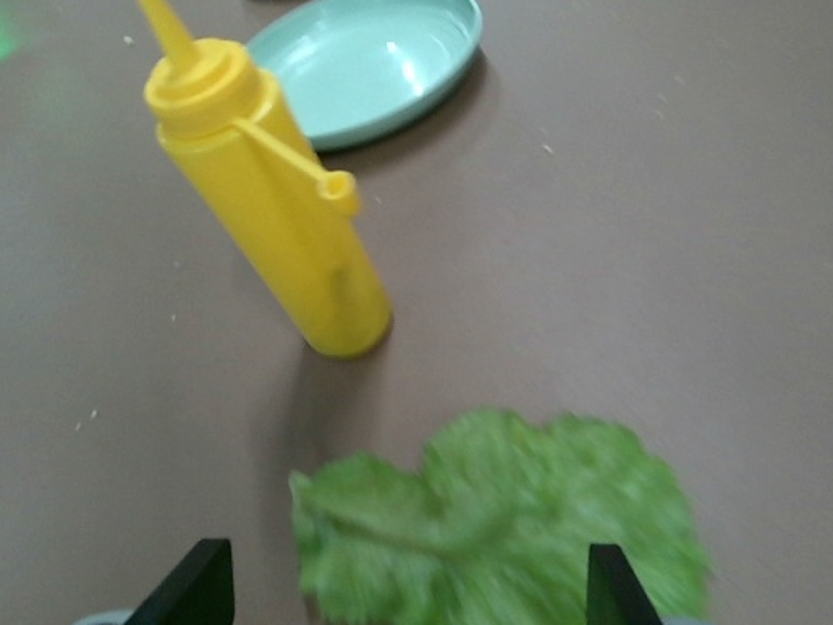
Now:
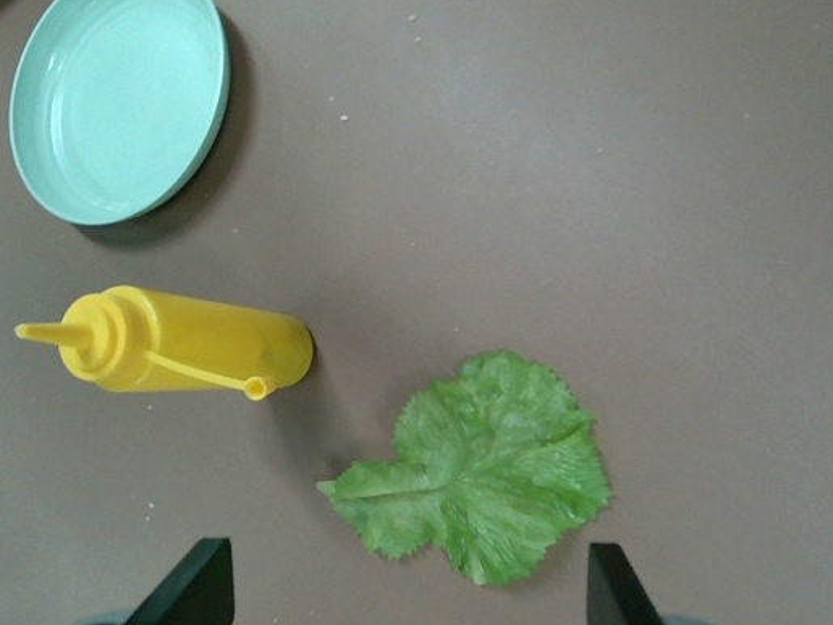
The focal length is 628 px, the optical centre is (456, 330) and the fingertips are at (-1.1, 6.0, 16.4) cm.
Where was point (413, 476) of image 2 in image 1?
[420, 514]
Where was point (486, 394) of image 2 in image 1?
[570, 461]
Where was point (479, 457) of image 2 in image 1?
[519, 538]
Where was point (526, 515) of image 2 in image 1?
out of view
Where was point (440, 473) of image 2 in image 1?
[462, 526]
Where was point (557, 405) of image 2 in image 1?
[663, 520]
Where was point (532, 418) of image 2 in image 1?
[621, 520]
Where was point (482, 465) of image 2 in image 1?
[519, 549]
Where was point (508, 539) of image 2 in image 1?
out of view
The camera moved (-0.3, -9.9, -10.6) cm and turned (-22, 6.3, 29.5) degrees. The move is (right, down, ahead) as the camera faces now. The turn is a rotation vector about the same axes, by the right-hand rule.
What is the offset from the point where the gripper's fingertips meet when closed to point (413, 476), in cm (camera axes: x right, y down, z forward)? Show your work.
Same point in image 1: (420, 514)
Lens distortion: small
Corrected for the turn = (420, 514) rotated by (22, -6.3, -29.5) degrees = (387, 290)
Parallax in y = 290 - 476 = -186 px
Pixels from centre = 290 - 330 = -40 px
Depth = (focal length * move down - pixels from centre * move ahead) / parallax = (628 * (-9.9) - (-40) * (-10.6)) / (-186) = (-6217.2 - 424) / (-186) = -6641.2 / (-186) = 35.7 cm
Right of the camera = (x - centre x) * depth / focal length = (413 - 456) * 35.7 / 628 = -2.4 cm
Down from the camera = (y - centre y) * depth / focal length = (476 - 330) * 35.7 / 628 = 8.3 cm
From the fingertips = (right, down, depth) - fingertips = (-2.4, 8.3, 35.7) - (-1.1, 6.0, 16.4) = (-1.3, 2.3, 19.3) cm
Would the fingertips close on that exact spot? no
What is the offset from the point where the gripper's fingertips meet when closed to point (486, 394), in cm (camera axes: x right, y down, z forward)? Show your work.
Same point in image 1: (570, 461)
Lens distortion: small
Corrected for the turn = (570, 461) rotated by (22, -6.3, -29.5) degrees = (491, 171)
Parallax in y = 171 - 394 = -223 px
Pixels from centre = 171 - 330 = -159 px
Depth = (focal length * move down - pixels from centre * move ahead) / parallax = (628 * (-9.9) - (-159) * (-10.6)) / (-223) = (-6217.2 - 1685.4) / (-223) = -7902.6 / (-223) = 35.4 cm
Right of the camera = (x - centre x) * depth / focal length = (486 - 456) * 35.4 / 628 = 1.7 cm
Down from the camera = (y - centre y) * depth / focal length = (394 - 330) * 35.4 / 628 = 3.6 cm
From the fingertips = (right, down, depth) - fingertips = (1.7, 3.6, 35.4) - (-1.1, 6.0, 16.4) = (2.8, -2.4, 19.0) cm
Would the fingertips close on that exact spot? no
